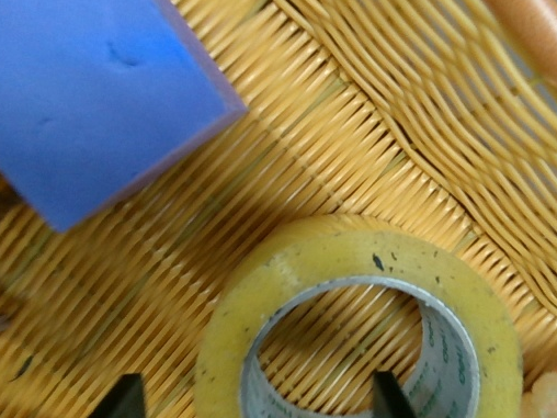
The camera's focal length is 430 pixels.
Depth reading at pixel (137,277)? 17.9cm
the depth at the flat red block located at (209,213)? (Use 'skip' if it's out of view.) skip
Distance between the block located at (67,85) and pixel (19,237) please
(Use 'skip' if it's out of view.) 9.2cm
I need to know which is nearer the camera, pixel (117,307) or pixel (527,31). Pixel (527,31)
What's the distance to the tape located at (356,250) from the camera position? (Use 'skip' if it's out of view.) 13.2cm
